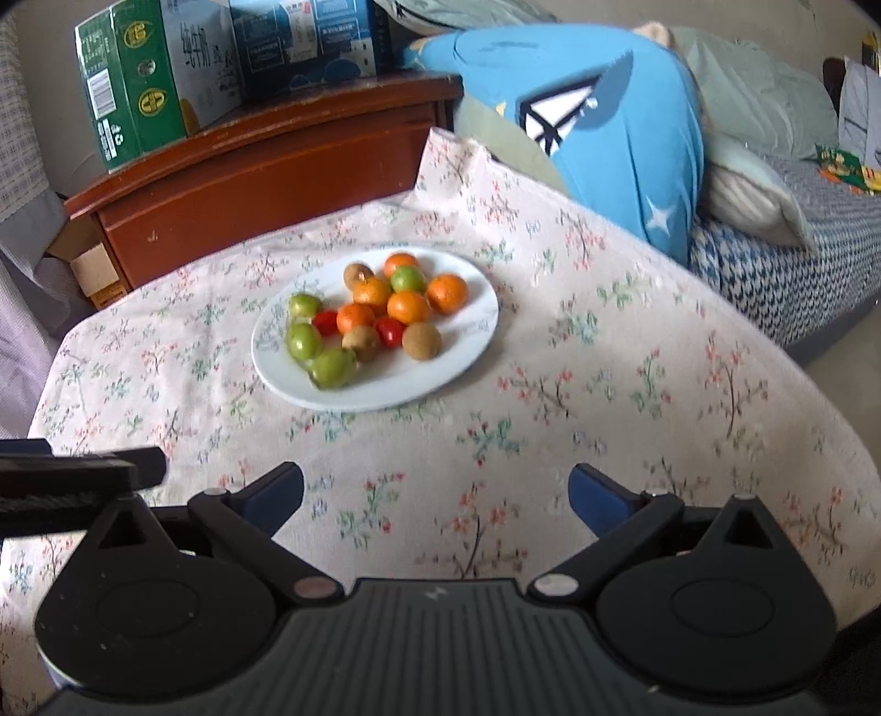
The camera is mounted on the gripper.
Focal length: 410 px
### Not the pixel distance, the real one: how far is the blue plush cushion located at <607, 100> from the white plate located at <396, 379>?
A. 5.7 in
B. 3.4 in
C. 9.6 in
C

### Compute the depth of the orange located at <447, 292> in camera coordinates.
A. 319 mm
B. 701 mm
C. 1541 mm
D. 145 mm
A

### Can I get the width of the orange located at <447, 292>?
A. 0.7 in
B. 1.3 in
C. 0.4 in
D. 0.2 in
B

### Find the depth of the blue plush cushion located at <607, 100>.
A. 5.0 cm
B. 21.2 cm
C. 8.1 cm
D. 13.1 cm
B

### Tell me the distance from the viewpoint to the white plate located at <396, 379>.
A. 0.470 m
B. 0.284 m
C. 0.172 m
B

